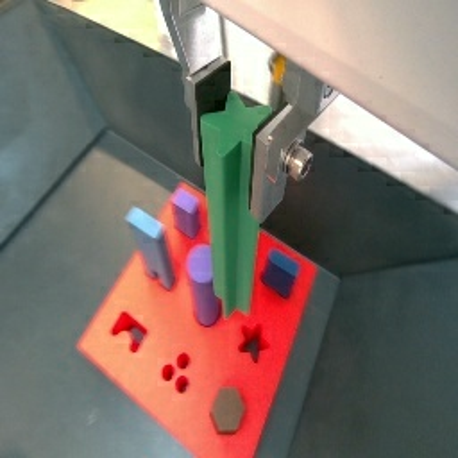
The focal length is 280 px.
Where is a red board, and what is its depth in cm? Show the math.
Location: (169, 326)
Edge pixels: (122, 275), (280, 376)
Size in the image = sqrt((280 - 122)**2 + (376 - 275)**2) = 188 px
Real size ~ 23.0 cm
Depth = focal length * real size / size in the image = 280 * 23.0 / 188 = 34.3 cm
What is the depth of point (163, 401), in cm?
32.0
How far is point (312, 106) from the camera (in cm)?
9.9
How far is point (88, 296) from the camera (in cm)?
42.4
